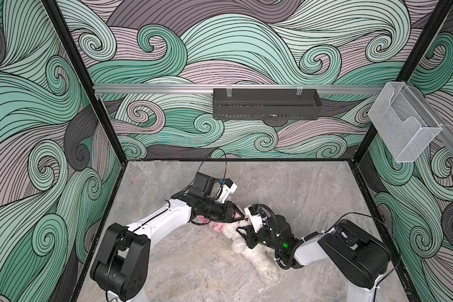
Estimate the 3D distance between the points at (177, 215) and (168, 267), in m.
0.38
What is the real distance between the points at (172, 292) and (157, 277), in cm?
8.0
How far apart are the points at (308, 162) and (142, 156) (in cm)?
85.1
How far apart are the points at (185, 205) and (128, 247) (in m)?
0.17
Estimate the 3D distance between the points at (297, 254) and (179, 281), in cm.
42.8
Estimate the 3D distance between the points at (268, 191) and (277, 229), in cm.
41.2
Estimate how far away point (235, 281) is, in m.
0.86
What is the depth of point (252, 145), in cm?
121.7
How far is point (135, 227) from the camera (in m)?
0.50
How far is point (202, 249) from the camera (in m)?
0.93
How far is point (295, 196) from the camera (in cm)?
109.7
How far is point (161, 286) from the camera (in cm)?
84.6
